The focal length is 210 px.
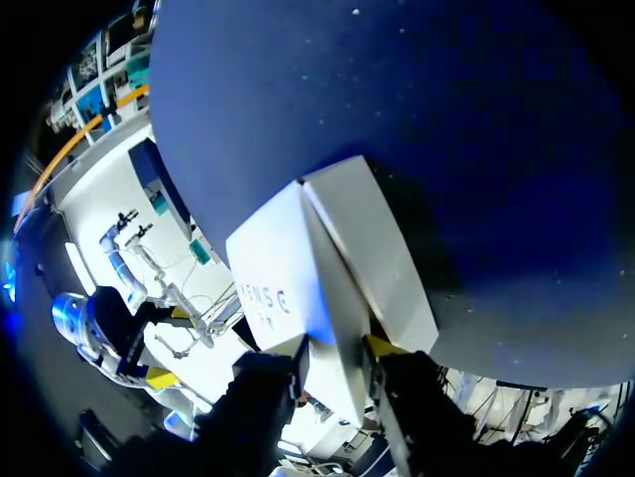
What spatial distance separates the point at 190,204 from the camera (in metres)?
0.497

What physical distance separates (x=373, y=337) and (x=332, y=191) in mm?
69

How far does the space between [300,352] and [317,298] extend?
2.7 centimetres

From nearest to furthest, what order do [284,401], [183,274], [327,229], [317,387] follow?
[284,401] → [327,229] → [317,387] → [183,274]

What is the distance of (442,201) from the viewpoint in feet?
0.268

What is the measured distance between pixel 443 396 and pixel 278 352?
0.230 ft

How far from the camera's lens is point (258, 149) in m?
0.142

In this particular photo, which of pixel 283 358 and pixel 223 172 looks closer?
pixel 283 358

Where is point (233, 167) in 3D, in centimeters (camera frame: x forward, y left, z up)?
(18.7, 10.3, 9.1)

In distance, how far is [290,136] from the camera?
0.374 ft

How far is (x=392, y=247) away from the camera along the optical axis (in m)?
0.104

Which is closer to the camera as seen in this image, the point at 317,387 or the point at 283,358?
the point at 283,358

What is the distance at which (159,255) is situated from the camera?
7.167ft

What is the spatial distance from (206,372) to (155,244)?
2033 millimetres

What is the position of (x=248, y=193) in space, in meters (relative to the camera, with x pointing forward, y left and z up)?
(0.200, 0.087, 0.064)

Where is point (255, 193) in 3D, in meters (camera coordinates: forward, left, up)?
(0.191, 0.076, 0.061)

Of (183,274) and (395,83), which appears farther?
(183,274)

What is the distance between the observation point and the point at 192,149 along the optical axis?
0.786 feet

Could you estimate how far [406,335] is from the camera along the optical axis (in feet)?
0.355

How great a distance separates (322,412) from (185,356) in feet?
7.992

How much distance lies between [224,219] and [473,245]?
352 millimetres

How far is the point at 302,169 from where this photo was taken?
0.419ft

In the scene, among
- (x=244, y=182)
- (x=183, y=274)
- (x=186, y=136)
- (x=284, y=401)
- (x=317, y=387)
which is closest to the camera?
(x=284, y=401)
